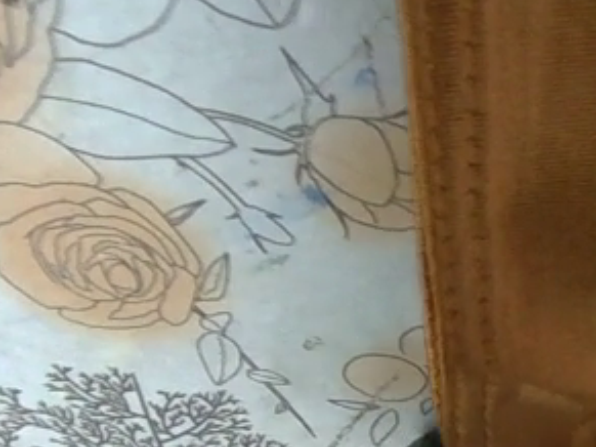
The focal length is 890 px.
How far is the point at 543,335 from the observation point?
0.115 metres

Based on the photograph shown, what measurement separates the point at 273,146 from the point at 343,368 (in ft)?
0.134

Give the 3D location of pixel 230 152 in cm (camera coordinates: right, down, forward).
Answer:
(-0.7, -0.8, 10.7)

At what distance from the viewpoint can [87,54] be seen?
0.101 meters

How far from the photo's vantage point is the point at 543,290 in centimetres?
11.0

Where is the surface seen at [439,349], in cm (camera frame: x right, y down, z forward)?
(1.9, 1.7, 12.1)

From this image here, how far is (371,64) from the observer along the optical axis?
0.096 m

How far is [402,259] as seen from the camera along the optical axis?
115mm

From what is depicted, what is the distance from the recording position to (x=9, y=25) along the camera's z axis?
100 mm

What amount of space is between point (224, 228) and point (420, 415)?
0.153ft

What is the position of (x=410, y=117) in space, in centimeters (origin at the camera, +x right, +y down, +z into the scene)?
(1.2, -1.1, 9.8)

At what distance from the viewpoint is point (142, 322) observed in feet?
0.428

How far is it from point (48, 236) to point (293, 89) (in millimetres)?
40

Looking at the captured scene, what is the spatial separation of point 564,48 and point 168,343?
7.2 cm

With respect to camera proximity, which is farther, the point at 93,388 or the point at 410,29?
the point at 93,388

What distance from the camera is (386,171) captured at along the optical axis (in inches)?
4.15

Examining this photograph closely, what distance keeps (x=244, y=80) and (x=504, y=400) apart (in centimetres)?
5.8

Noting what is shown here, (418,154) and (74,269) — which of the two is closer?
(418,154)

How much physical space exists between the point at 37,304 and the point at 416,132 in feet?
0.197

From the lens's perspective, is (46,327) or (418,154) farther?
(46,327)

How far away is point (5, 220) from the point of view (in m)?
0.120
